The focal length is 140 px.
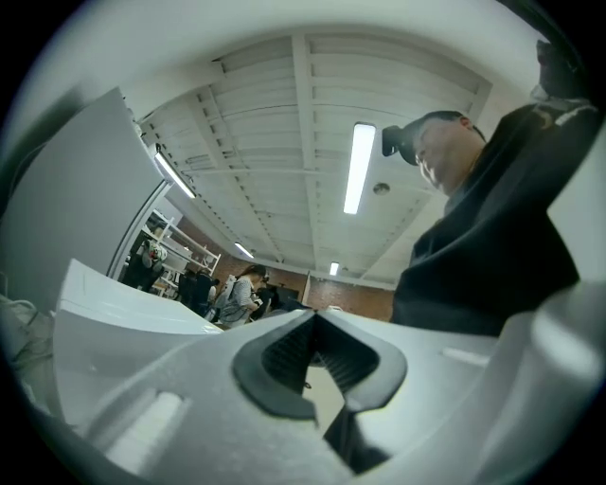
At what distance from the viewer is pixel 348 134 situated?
1347mm

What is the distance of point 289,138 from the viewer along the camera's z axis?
1619mm

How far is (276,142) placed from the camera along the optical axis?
1.717 m

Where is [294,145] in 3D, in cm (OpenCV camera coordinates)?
(-16.4, -125.9, 168.6)

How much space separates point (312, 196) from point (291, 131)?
1065 millimetres

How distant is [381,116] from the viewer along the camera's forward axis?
3.497 ft

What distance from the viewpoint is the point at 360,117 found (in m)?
1.156

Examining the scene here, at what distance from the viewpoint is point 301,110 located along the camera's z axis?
4.117 ft

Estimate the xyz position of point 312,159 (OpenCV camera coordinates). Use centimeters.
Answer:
(8.6, -108.3, 176.3)

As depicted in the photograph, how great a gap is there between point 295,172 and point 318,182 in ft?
1.217

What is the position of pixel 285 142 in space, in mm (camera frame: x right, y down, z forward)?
(-279, -1308, 1682)

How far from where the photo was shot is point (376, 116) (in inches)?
42.71

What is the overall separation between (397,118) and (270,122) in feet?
4.759

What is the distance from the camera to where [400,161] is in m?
1.373

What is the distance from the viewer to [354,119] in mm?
1194
